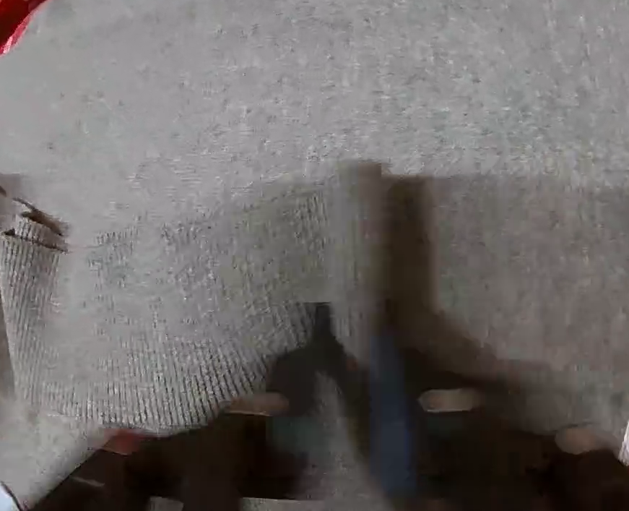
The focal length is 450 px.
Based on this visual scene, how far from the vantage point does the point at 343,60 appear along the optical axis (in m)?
0.156

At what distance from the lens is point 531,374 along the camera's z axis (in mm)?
120

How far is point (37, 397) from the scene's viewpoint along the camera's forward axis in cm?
17.1

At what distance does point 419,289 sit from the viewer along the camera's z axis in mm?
133

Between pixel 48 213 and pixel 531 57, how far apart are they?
232 millimetres

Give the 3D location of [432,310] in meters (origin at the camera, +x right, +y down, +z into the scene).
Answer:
(0.036, 0.017, 0.132)

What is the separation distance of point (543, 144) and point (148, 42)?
19.4 centimetres

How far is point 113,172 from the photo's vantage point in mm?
192

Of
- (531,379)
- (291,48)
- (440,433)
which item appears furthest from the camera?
(291,48)

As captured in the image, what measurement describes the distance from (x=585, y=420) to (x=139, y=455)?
0.413 ft

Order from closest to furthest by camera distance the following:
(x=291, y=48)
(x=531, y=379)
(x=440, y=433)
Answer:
(x=440, y=433) → (x=531, y=379) → (x=291, y=48)

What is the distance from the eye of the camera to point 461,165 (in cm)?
13.4

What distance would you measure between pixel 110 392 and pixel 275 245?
9.1cm

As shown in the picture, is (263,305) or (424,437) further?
(263,305)

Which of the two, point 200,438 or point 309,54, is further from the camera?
point 309,54

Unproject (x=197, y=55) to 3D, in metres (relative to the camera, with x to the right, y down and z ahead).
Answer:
(-0.056, -0.090, 0.186)

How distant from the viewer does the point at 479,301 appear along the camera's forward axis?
12.7 cm

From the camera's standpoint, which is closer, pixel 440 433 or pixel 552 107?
pixel 440 433

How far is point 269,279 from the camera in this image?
0.149 metres

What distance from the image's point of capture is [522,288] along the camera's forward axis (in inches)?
4.83

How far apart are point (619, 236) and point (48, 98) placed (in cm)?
29.9

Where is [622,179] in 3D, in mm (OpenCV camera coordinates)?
(96, -21, 114)

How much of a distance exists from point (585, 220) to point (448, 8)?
0.306 feet
